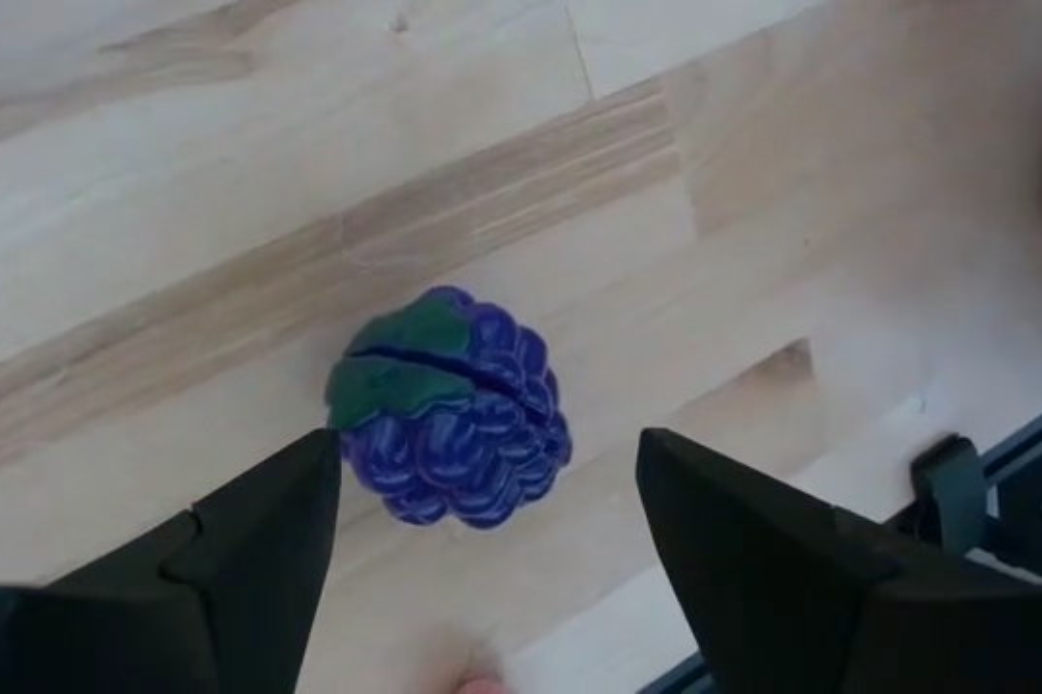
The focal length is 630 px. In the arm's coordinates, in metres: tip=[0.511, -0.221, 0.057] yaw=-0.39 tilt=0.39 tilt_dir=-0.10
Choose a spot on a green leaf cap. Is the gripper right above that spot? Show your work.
Green leaf cap: pixel (390, 386)
Spot straight below the gripper: (471, 441)
Offset right in the image ≈ -0.012 m
Offset up in the image ≈ 0.009 m
Image right, in the arm's axes = (cos(yaw), sin(yaw)) = (cos(-0.39), sin(-0.39)) = (0.925, -0.380)
Image up, in the arm's axes = (-sin(yaw), cos(yaw)) = (0.380, 0.925)
Move = offset right × image right + offset up × image up = -0.012 × (0.925, -0.380) + 0.009 × (0.380, 0.925) = (-0.008, 0.013) m
Goal = tip + move = (0.511, -0.221) + (-0.008, 0.013) = (0.503, -0.208) m
Length of the move = √((-0.008)² + 0.013²) = 0.015 m
Lined up (within 0.02 m)? 0.015 < 0.02, so yes
